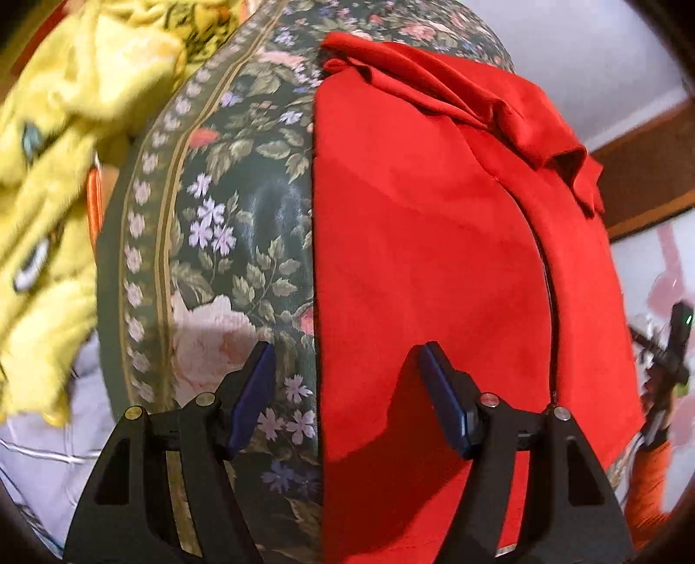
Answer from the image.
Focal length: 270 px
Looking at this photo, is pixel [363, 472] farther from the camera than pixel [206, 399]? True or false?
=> true
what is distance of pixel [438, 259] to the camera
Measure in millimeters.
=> ~131 mm
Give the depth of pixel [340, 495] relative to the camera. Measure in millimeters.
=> ~88 mm
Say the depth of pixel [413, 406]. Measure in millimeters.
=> ~104 mm
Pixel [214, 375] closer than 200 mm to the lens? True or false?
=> true
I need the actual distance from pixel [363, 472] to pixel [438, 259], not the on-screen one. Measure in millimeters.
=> ~109 mm
